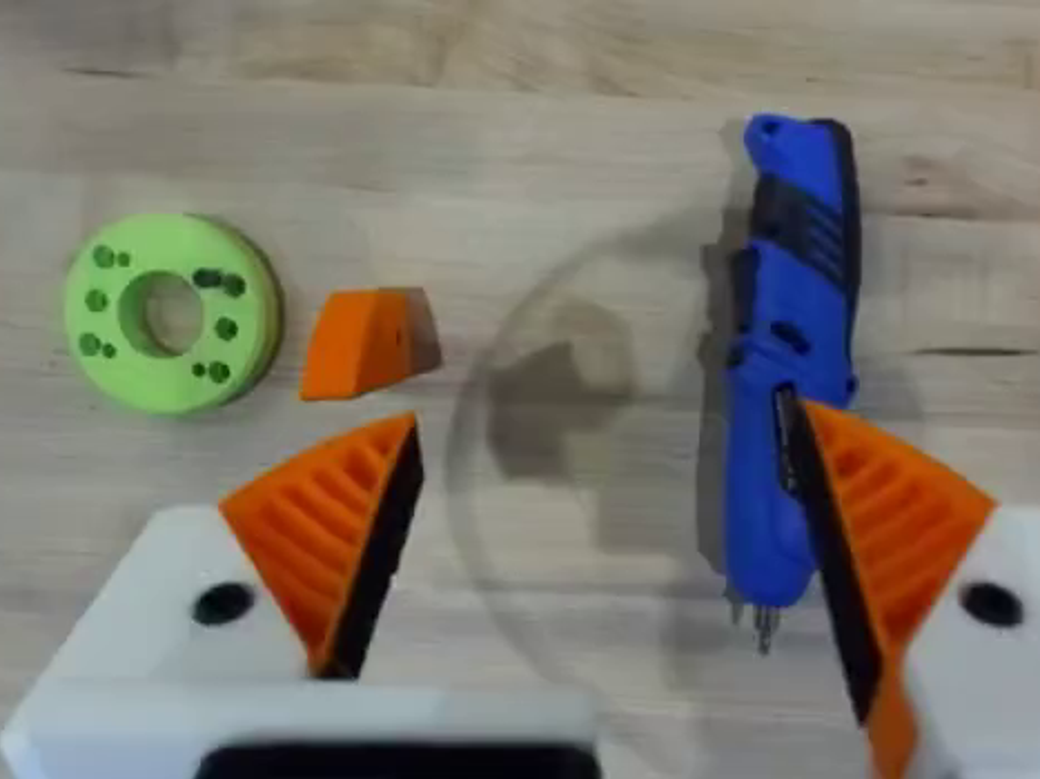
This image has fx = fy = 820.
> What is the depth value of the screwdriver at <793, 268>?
About 33.1 centimetres.
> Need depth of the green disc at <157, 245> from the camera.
About 35.1 centimetres.
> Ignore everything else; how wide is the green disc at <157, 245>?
About 9.1 centimetres.
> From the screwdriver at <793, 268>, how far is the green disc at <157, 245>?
About 27.0 centimetres.
